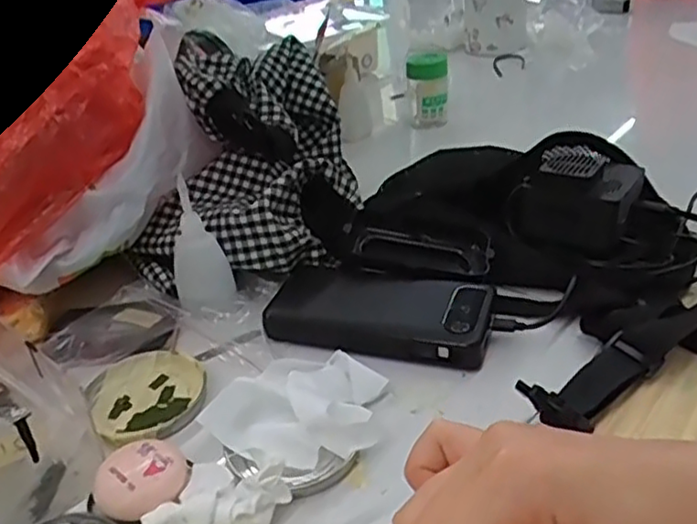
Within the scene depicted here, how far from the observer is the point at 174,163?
54.0 cm

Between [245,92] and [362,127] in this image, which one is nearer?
[245,92]

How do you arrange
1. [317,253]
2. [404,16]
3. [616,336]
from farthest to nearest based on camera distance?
[404,16]
[317,253]
[616,336]

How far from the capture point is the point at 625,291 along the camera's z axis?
46.5 centimetres

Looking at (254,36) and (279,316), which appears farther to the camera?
(254,36)

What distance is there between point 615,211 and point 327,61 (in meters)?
0.430

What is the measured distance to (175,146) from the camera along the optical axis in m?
0.543

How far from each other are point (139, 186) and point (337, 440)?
0.261 metres

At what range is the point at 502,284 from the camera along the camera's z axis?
1.673 ft

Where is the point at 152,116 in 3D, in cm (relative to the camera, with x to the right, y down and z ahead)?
(-15.4, -11.4, 52.9)

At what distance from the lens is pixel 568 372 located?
44.7 cm

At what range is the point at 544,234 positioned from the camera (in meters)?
0.538

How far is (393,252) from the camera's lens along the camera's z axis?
0.534 metres

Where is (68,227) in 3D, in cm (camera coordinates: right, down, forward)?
(-21.0, -2.6, 50.4)

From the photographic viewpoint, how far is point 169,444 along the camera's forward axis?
0.380 m

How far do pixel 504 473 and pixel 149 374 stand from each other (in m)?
0.329

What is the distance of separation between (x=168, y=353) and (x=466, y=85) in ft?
2.854

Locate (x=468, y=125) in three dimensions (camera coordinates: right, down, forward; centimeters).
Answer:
(22.2, -25.3, 124.5)

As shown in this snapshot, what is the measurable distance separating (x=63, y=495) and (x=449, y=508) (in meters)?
0.275

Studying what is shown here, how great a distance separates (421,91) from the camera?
0.815 m

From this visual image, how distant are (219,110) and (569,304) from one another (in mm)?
307

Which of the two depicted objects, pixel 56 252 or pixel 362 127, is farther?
pixel 362 127

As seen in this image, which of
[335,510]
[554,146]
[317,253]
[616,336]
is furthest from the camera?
[554,146]
